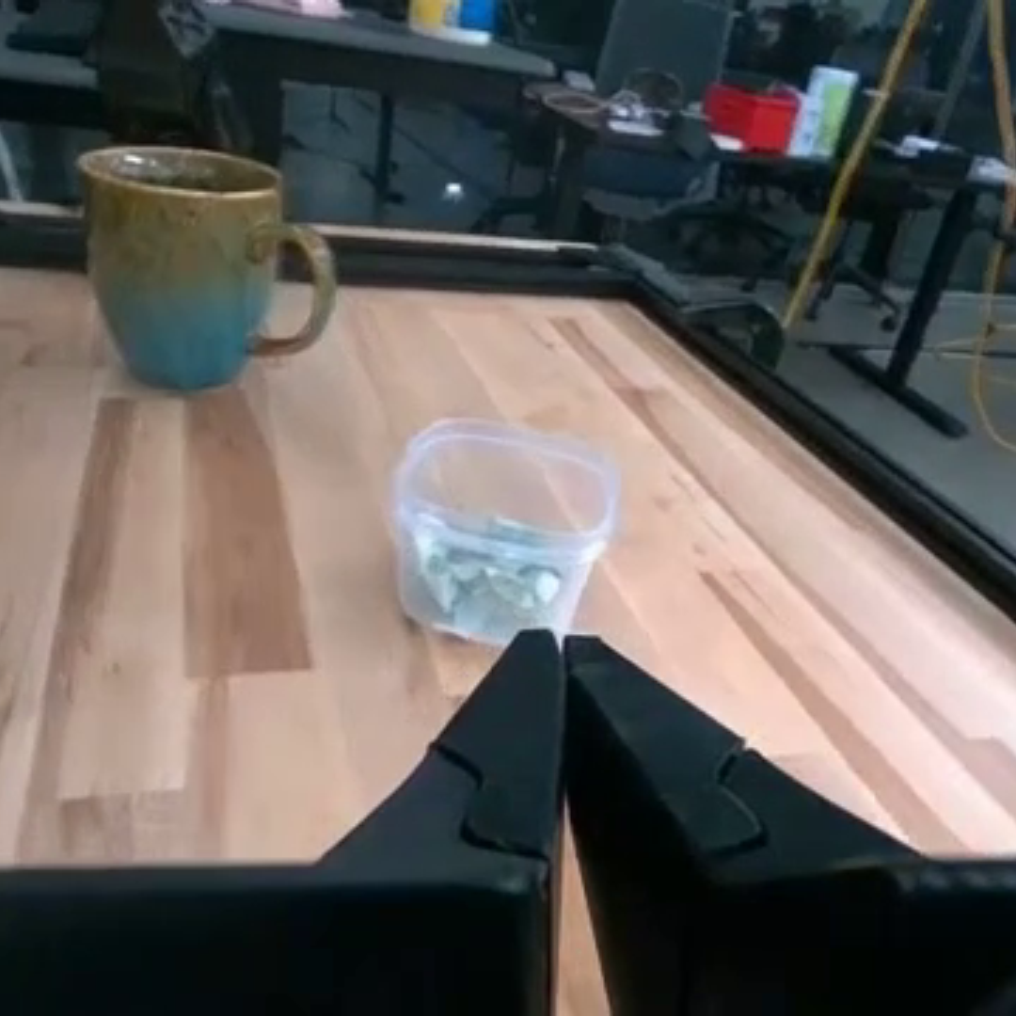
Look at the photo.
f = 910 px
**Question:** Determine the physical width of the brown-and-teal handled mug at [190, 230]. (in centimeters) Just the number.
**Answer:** 12.1

